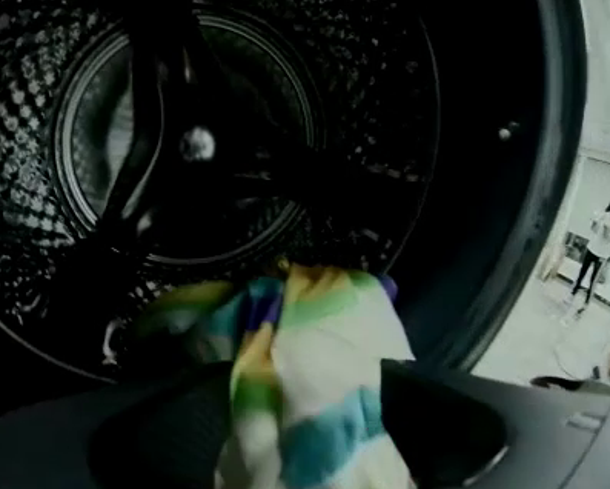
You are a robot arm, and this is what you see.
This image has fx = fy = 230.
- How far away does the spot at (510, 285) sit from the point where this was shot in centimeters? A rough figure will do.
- The spot at (510, 285) sits about 14 cm away.
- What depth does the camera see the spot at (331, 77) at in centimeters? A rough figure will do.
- It's roughly 36 cm from the lens.
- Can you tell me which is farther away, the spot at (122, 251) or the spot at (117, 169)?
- The farther one is the spot at (122, 251).
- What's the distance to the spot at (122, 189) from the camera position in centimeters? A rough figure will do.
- That's 35 cm.
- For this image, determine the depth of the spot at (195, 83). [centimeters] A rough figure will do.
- That's 35 cm.
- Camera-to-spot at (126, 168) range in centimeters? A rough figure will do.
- Looks like 34 cm.
